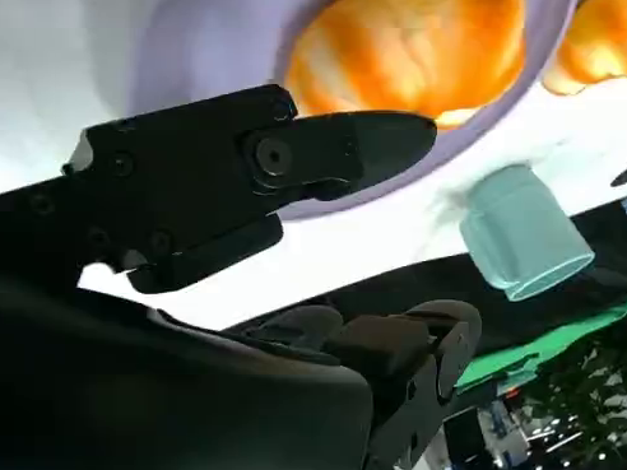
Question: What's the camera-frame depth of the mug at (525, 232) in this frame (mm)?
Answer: About 397 mm.

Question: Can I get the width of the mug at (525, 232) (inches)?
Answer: About 3.4 in.

